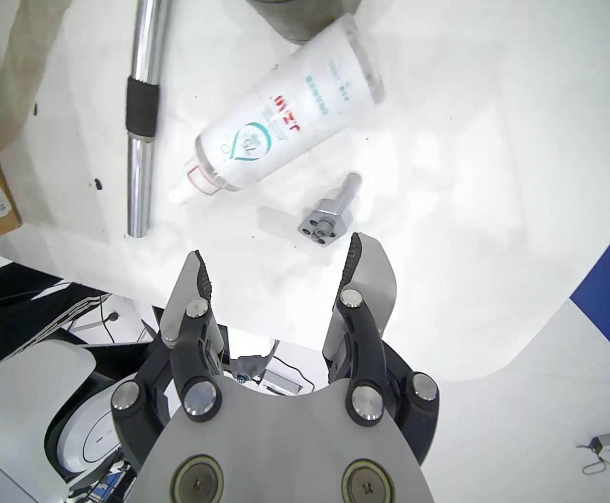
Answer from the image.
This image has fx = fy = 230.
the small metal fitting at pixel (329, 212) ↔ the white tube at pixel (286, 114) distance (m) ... 0.06
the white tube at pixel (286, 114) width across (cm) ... 4
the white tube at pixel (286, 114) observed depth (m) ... 0.10
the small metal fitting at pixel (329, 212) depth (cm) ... 14
